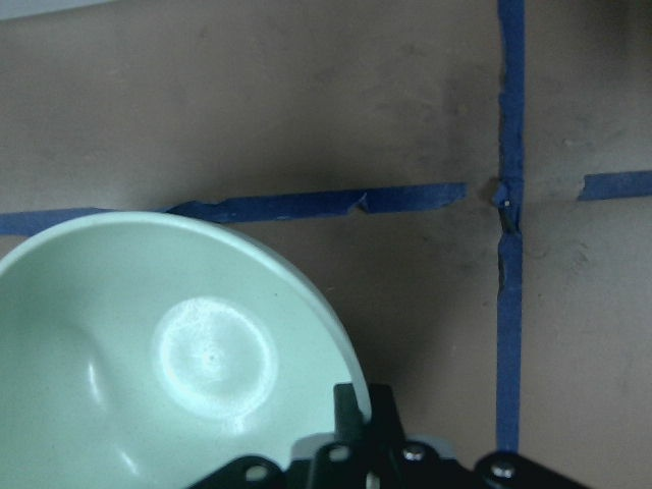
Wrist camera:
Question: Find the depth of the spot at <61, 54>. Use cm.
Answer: ~17.5 centimeters

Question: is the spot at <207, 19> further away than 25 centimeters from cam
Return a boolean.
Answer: False

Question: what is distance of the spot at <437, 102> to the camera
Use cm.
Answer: ~17.8 centimeters

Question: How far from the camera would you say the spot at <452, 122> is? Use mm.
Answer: ~179 millimeters

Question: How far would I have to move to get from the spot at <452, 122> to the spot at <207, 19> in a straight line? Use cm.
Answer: ~9.9 centimeters

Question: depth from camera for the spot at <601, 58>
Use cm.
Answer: ~17.5 centimeters

